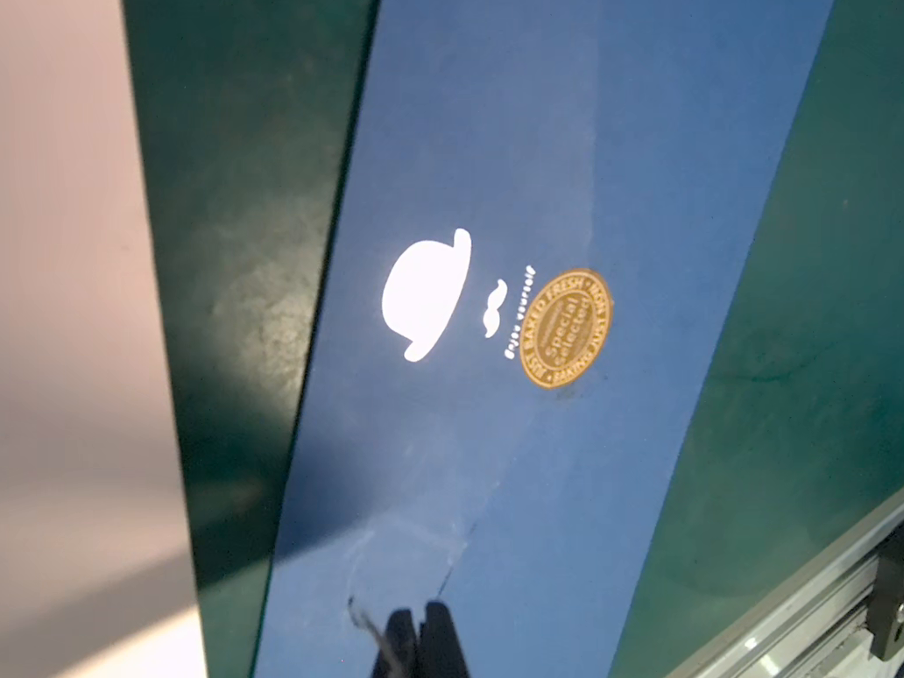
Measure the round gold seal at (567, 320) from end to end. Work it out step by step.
Actual span ≈ 2.6 cm
Opposite edges: (537, 383), (592, 272)
Apparent span = √((592 - 537)² + (383 - 272)²) = 124 px
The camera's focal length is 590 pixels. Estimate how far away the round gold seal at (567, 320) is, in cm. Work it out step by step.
Distance from the camera = focal length × actual span / apparent span = 590 × 2.6 / 124 = 12.4 cm
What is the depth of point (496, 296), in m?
0.117
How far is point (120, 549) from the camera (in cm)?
9.5
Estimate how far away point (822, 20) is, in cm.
13.7
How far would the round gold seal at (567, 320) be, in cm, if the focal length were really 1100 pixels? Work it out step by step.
Distance from the camera = focal length × actual span / apparent span = 1100 × 2.6 / 124 = 23.1 cm
